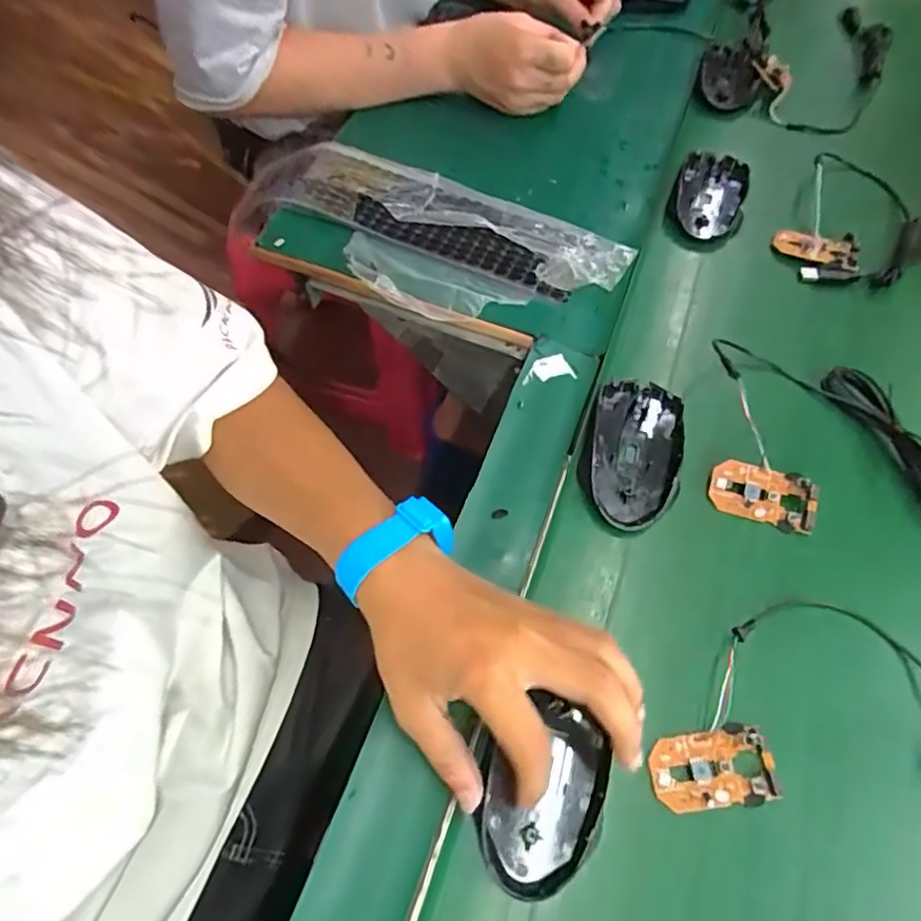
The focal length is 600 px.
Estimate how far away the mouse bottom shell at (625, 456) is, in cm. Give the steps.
Edges: (631, 380), (631, 533)
True size: about 10.5 cm
Size in pixels = 533 - 380 = 153 px
Depth = focal length * true size / size in pixels = 600 * 10.5 / 153 = 41.2 cm
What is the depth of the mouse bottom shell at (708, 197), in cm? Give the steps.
Edges: (706, 151), (706, 244)
True size: about 8.3 cm
Size in pixels = 244 - 151 = 93 px
Depth = focal length * true size / size in pixels = 600 * 8.3 / 93 = 53.5 cm
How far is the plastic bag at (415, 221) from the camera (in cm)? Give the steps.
Edges: (256, 174), (621, 280)
True size: about 31.1 cm
Size in pixels = sqrt((621 - 256)^2 + (280 - 174)^2) = 380 px
Depth = focal length * true size / size in pixels = 600 * 31.1 / 380 = 49.1 cm
